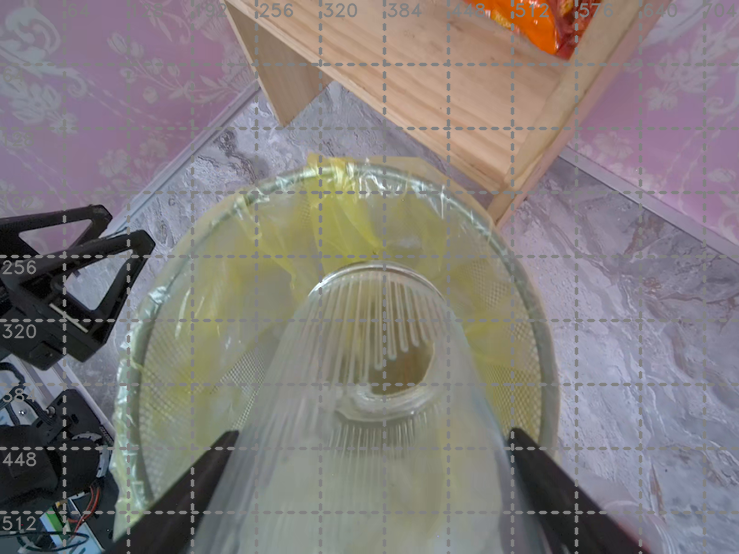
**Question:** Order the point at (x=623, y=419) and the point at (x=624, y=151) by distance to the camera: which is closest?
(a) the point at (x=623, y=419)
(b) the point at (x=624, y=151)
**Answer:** a

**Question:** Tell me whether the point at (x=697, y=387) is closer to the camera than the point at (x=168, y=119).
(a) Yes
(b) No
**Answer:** a

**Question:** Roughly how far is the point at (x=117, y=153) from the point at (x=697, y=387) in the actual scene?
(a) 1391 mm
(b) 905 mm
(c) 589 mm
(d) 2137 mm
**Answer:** b

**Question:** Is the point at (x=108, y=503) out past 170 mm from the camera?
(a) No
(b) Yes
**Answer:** b

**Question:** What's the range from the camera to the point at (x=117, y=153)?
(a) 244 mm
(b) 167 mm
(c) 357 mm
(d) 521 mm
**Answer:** d

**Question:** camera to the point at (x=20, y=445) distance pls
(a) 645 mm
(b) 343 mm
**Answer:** b

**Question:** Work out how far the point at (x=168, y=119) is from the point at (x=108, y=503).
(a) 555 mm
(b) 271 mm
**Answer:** a

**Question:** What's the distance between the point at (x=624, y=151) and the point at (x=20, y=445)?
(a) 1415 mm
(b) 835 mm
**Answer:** b

